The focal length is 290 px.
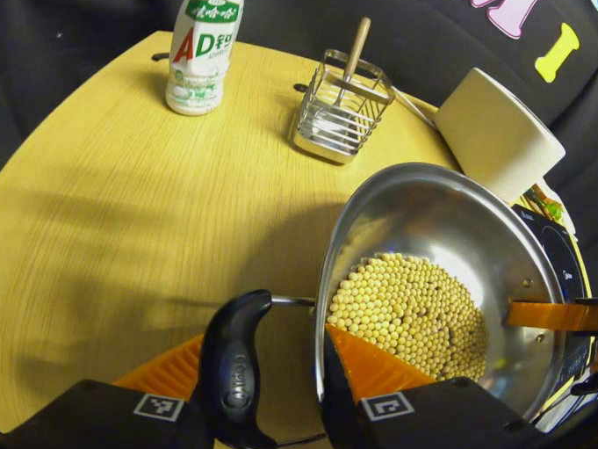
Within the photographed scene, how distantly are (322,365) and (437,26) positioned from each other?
2.523ft

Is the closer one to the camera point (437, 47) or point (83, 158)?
point (83, 158)

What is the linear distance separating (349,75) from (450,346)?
13.17 inches

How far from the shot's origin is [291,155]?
27.9 cm

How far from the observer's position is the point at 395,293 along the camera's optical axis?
0.218m

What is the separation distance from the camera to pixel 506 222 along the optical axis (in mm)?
234

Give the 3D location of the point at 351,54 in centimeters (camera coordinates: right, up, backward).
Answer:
(6.8, 22.4, -26.9)

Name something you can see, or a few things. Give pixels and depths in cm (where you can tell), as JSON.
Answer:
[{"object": "wire caddy", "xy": [340, 114]}, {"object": "black side handle", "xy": [237, 373], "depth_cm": 8.7}, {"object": "white bottle", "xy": [205, 39], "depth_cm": 19.0}, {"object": "pot", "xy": [441, 233], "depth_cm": 25.5}]

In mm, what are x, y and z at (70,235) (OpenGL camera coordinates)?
(-159, -13, -150)

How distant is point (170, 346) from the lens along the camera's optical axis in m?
0.143

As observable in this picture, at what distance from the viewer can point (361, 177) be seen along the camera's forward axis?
0.985ft

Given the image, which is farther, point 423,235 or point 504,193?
point 504,193

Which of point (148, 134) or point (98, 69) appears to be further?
point (98, 69)

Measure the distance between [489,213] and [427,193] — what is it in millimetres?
83

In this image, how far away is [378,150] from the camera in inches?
13.75

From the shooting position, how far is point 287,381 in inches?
6.14

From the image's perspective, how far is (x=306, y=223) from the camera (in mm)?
237

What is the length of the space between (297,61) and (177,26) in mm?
313
